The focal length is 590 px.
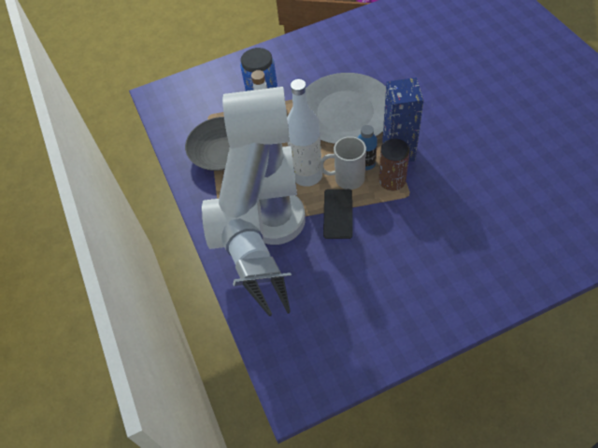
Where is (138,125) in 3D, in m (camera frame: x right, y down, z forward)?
(-0.725, -0.446, 2.661)

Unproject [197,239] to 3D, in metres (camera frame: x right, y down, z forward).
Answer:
(-0.240, 0.037, 1.393)

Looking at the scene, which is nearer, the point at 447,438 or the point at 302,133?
the point at 302,133

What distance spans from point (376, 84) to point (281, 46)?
334mm

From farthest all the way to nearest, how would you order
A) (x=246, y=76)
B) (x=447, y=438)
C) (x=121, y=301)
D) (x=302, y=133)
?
1. (x=447, y=438)
2. (x=246, y=76)
3. (x=302, y=133)
4. (x=121, y=301)

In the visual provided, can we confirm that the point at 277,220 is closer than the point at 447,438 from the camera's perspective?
Yes

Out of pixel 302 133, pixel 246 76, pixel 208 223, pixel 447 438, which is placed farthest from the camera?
pixel 447 438

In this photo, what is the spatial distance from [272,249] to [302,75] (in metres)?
0.581

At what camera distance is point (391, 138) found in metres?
1.389

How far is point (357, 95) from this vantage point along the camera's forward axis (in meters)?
1.605

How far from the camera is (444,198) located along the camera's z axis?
1.404 m

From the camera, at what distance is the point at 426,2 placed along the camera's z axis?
5.943ft

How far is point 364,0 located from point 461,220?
1.660m

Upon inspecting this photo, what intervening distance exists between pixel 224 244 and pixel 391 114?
47.7cm

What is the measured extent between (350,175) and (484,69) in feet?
1.830

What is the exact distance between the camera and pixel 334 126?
154.9 centimetres

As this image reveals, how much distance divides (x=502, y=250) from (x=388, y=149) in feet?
1.118

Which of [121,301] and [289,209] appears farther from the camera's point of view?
[289,209]

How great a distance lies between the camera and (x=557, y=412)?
183.8 centimetres

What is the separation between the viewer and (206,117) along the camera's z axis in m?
1.612

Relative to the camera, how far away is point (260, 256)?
116.1cm

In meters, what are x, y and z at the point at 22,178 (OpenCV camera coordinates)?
(-1.192, -0.196, 2.537)

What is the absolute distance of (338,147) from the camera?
1.397 m
